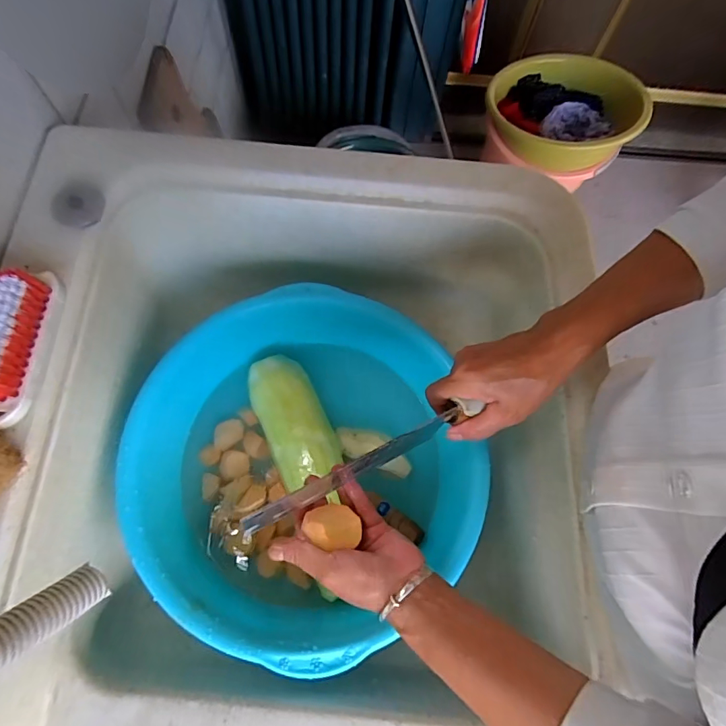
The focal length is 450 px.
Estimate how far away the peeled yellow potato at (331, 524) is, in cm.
37.8
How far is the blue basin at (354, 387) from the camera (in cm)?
49.6
